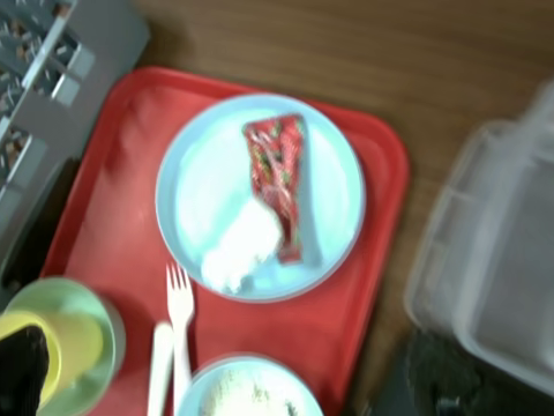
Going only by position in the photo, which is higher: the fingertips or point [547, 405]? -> The fingertips are higher in the photo.
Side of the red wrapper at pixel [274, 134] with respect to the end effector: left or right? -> Going by the photo, right.
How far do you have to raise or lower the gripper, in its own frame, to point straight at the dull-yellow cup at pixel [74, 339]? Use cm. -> For the arm to point straight at the dull-yellow cup at pixel [74, 339], its up/down shift in the gripper frame is 14.8 centimeters down.
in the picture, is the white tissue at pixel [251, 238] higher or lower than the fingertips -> In the picture, the white tissue at pixel [251, 238] appears higher than the fingertips.
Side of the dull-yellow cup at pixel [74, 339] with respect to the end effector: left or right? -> Going by the photo, left.
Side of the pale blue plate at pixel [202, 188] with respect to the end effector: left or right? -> Going by the photo, left.
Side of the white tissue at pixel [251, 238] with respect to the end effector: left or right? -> Going by the photo, right.
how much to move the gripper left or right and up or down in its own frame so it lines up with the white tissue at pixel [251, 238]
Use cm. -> The alignment correction needed for the white tissue at pixel [251, 238] in the end effector's frame is 2.0 centimeters to the right and 8.8 centimeters down.
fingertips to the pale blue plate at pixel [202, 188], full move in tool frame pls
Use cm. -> Shift 2.4 centimeters to the left, 6.3 centimeters down and 26.3 centimeters forward.
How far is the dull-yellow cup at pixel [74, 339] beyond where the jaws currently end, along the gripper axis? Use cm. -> Roughly 15.4 centimeters.
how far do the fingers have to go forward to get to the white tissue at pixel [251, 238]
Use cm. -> Something like 21.1 centimeters.
